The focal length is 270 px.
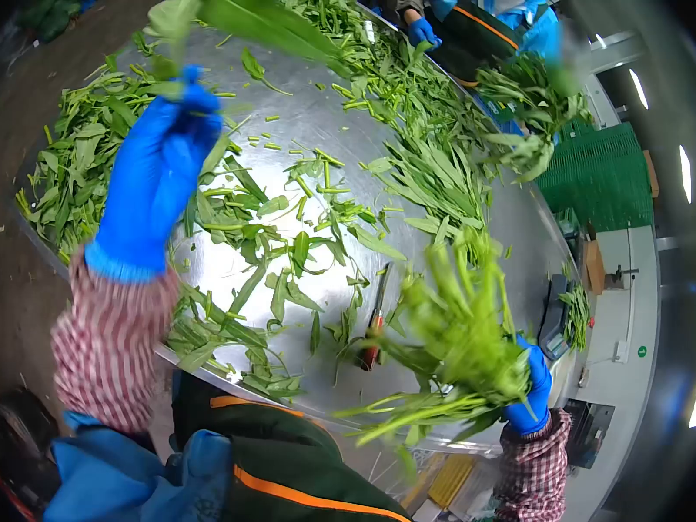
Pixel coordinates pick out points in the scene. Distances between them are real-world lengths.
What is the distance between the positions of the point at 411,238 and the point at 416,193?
0.113 metres

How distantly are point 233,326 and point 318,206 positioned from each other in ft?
0.899

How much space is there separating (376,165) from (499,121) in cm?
283.9

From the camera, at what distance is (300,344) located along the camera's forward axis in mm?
475

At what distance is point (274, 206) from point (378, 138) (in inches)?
12.52

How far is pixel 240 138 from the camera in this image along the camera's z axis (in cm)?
45.1

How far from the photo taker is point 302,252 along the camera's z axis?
47.6 centimetres

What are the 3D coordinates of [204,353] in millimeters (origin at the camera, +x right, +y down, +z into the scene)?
(-233, 153, 374)

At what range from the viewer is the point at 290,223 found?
1.590ft

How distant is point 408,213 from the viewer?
62.2cm

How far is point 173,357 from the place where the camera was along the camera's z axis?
0.345m

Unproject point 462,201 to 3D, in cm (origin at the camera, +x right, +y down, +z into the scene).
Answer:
(30.1, -15.6, 64.4)

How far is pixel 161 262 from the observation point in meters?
0.166

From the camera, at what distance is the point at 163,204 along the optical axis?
0.154 metres

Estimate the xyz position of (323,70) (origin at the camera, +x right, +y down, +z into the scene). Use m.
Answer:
(-0.058, -0.475, 0.541)

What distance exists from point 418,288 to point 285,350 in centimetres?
33.1

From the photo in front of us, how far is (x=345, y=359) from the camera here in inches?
20.06
